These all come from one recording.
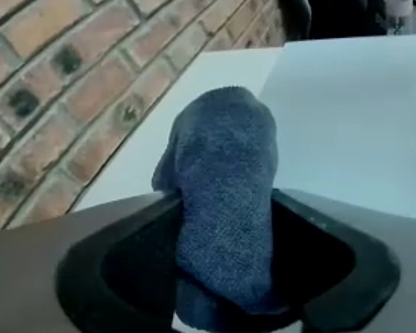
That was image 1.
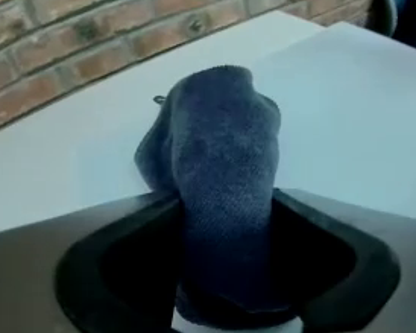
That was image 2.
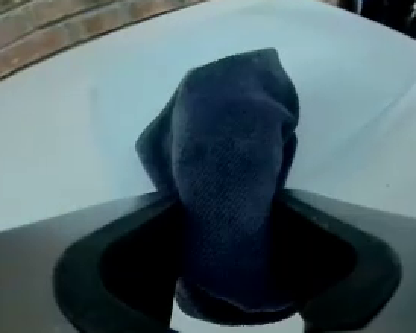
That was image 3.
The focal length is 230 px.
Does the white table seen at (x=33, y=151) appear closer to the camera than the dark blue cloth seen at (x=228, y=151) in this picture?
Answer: No
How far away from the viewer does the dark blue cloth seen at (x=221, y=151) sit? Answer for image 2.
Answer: 3.8 inches
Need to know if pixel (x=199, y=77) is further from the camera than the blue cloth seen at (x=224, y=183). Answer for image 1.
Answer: Yes
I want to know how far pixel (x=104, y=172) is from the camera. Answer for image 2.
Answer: 9.7 inches
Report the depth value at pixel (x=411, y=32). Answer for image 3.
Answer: 18.6 inches
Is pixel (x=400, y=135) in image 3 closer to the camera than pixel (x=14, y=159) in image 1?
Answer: Yes
